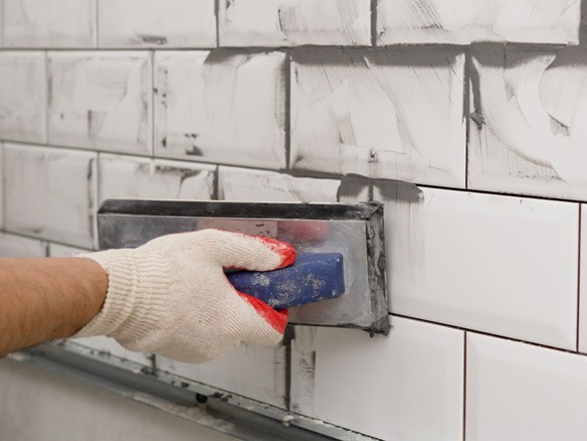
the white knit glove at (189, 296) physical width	3.9 inches.
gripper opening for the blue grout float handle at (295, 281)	1.5 inches.
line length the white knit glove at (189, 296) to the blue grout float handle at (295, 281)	3.4 inches.
